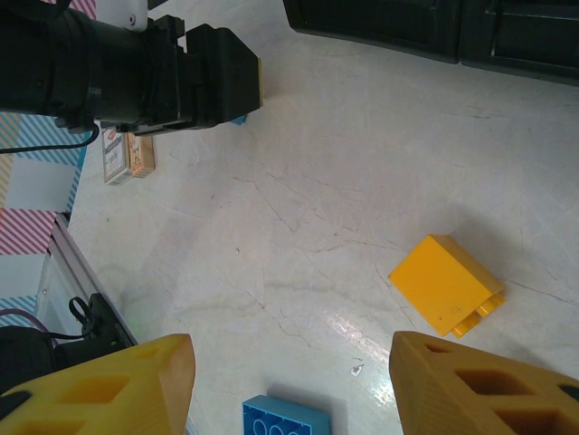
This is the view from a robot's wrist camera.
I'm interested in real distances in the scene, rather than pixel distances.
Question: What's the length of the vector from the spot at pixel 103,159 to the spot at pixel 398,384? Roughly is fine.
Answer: Straight line: 46 cm.

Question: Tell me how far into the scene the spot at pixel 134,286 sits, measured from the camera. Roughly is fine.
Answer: 42 cm or so.

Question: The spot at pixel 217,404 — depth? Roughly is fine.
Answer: Roughly 31 cm from the viewpoint.

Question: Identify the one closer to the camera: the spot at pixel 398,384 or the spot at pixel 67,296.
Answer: The spot at pixel 398,384, by the look of it.

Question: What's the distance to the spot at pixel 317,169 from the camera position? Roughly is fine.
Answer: About 26 cm.

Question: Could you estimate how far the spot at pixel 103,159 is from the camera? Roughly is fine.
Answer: Roughly 45 cm from the viewpoint.

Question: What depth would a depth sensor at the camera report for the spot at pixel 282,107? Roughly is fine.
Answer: 28 cm or so.

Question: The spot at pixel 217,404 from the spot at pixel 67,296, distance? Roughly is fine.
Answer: Around 37 cm.

